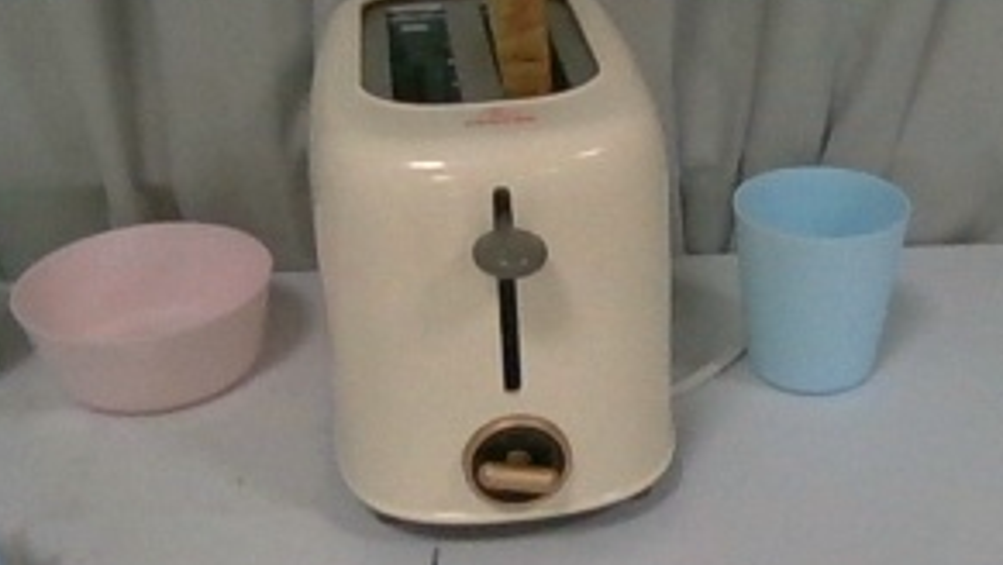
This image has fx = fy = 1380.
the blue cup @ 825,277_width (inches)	2.6
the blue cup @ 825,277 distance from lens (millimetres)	576
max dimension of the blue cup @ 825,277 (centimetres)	10.7
